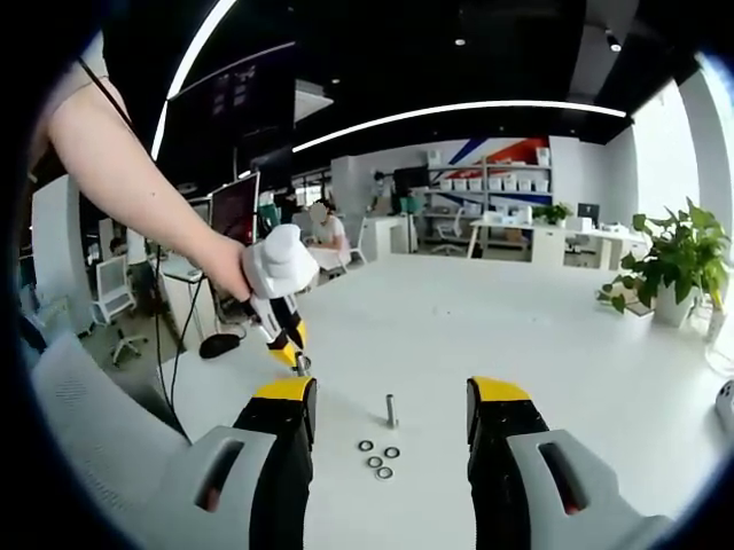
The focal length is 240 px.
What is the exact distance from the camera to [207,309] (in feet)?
3.47

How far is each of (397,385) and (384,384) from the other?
21 millimetres

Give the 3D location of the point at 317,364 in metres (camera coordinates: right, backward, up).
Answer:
(-0.131, -0.428, -0.177)

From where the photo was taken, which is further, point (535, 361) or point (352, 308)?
point (352, 308)

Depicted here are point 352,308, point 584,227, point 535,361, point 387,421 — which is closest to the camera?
point 387,421

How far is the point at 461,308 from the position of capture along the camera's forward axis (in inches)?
24.64

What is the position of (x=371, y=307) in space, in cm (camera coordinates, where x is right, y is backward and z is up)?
(-4.1, -67.6, -9.8)

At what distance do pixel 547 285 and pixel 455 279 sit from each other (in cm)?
34.8

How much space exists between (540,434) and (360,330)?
521 millimetres

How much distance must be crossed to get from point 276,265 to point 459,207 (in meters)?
5.67

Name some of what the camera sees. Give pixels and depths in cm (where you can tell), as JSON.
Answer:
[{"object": "potted plant", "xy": [677, 259]}, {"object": "stud", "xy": [390, 409], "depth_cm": 27.1}, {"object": "small rings", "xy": [377, 461]}]

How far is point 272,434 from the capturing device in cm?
5.8

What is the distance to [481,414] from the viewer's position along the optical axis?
7.2 centimetres

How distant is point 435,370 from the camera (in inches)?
15.53

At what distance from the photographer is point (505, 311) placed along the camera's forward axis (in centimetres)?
58.2

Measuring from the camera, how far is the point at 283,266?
0.789 feet

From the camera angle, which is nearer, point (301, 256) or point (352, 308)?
point (301, 256)

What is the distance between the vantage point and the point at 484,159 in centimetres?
482.9
